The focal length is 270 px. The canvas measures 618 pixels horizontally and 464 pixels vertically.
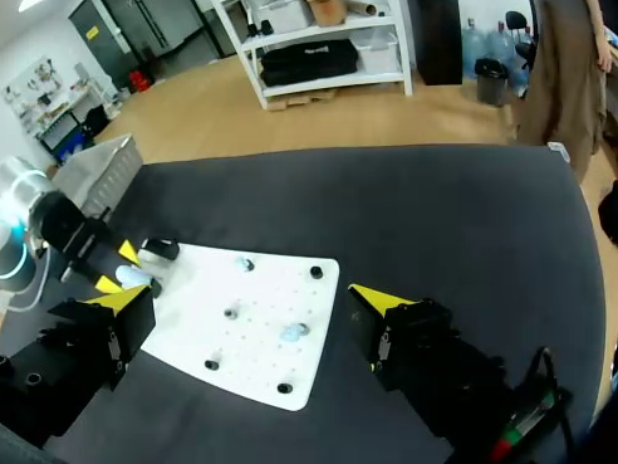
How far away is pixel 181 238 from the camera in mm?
361

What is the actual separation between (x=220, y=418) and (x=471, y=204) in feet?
1.188

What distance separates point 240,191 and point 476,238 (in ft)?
1.076

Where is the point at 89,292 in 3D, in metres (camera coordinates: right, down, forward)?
(-0.368, 0.122, 0.338)

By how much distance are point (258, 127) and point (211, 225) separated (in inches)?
66.38

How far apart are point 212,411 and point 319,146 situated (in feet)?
5.031

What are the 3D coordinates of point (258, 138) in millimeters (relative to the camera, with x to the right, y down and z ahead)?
(-348, -651, 1761)

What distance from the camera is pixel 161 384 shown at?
23.9 cm

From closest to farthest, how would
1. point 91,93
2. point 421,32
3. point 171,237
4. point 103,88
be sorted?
point 171,237 → point 421,32 → point 91,93 → point 103,88

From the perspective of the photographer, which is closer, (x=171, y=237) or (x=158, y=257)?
(x=158, y=257)

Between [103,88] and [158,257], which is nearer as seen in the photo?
[158,257]

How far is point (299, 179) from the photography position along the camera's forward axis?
1.217ft

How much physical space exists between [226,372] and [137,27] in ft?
15.677

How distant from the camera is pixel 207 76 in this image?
2.875 meters

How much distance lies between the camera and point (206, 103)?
7.734ft

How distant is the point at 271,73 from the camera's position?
68.69 inches

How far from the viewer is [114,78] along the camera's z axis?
11.176ft

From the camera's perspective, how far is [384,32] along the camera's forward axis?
4.714ft

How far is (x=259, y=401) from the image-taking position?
0.719 feet

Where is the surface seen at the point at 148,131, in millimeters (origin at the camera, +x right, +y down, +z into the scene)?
(-1747, -1091, 2396)

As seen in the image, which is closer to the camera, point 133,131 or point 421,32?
point 421,32

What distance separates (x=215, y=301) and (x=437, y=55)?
201.1 centimetres

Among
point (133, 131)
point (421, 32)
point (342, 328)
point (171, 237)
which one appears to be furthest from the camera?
point (133, 131)
